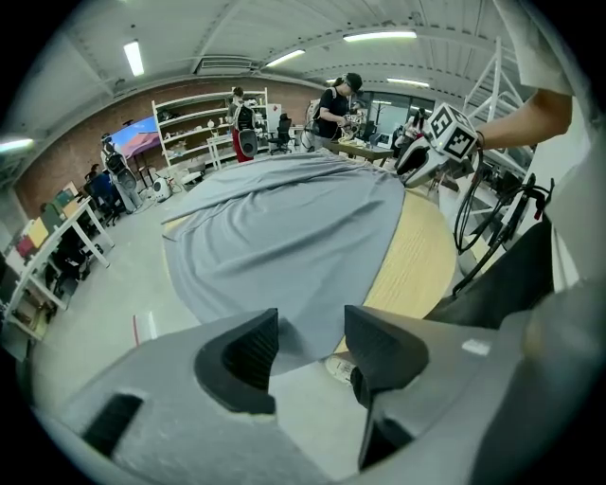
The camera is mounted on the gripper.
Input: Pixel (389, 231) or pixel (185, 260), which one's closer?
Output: Pixel (185, 260).
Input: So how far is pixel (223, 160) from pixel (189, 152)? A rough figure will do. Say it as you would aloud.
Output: Ninety-five centimetres.
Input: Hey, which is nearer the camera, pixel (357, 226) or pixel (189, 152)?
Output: Pixel (357, 226).
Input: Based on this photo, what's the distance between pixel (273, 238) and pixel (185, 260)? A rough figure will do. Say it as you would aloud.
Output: Eleven centimetres.
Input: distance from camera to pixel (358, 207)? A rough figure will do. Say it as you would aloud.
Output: Twenty-one centimetres.
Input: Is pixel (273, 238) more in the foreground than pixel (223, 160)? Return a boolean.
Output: True
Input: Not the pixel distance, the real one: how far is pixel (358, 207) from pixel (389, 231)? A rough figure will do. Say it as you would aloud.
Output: Six centimetres.
